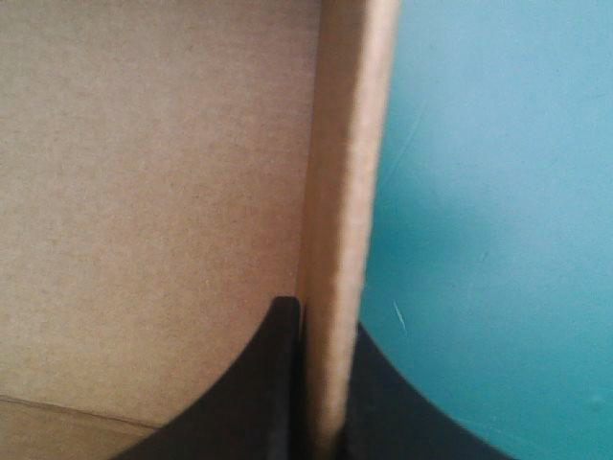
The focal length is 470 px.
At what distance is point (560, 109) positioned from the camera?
151mm

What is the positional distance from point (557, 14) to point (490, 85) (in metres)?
0.027

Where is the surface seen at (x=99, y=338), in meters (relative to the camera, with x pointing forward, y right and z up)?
(0.176, -0.076, -0.048)

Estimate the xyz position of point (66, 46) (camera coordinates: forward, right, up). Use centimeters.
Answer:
(15.8, -7.9, 5.3)

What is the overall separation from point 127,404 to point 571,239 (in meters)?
0.169

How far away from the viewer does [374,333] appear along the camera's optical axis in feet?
0.565

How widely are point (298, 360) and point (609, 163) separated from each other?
0.394 feet

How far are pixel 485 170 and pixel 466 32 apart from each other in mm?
44

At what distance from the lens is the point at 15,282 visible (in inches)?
6.90

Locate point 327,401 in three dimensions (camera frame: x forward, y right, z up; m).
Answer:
(0.081, 0.004, -0.033)

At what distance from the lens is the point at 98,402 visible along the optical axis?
181 mm

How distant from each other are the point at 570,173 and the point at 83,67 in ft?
0.535

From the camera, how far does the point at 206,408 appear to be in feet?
0.235

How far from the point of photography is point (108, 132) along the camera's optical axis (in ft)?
0.529

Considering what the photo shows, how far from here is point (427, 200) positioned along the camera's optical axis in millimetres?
161

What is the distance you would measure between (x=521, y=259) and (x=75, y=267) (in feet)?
0.515

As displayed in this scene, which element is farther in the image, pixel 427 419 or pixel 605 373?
pixel 605 373

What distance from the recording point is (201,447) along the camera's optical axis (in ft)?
0.198

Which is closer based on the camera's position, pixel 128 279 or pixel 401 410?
pixel 401 410

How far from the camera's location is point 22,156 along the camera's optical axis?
166 millimetres

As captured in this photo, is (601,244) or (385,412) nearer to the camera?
(385,412)
